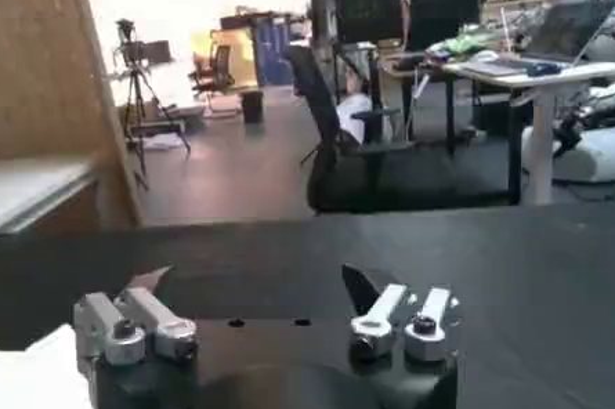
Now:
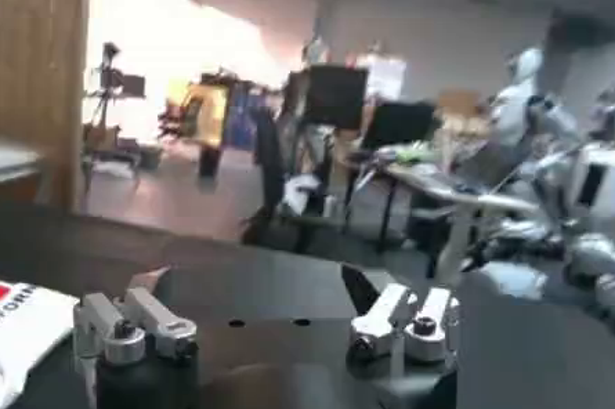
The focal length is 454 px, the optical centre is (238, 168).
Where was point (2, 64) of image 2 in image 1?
[26, 81]
